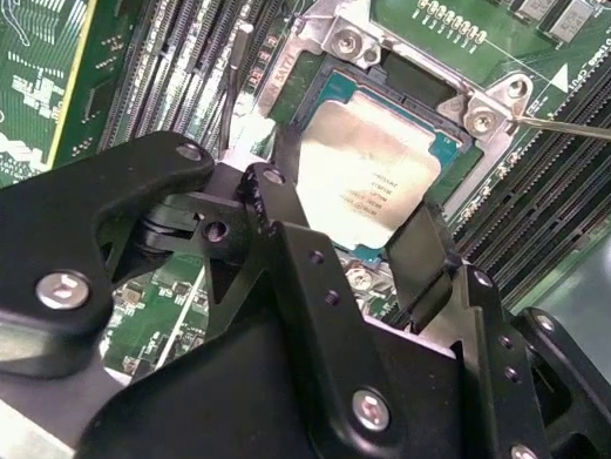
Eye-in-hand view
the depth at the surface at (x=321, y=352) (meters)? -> About 0.067 m.
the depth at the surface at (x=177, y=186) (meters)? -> About 0.098 m.
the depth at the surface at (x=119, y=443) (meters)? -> About 0.054 m.
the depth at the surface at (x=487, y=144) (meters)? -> About 0.144 m.
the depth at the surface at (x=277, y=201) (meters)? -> About 0.103 m.
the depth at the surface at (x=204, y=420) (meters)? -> About 0.061 m.
